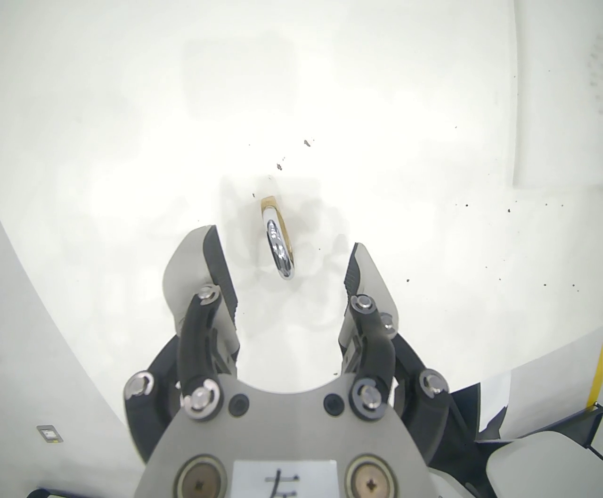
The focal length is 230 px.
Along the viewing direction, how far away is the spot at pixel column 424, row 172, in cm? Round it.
16 cm
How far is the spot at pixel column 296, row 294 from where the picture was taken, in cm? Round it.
18 cm
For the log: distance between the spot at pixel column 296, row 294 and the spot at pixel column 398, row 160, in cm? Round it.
12 cm
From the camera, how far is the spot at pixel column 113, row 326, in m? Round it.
0.17 m
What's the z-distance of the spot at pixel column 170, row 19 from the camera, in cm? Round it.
12 cm
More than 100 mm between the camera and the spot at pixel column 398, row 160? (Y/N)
Y
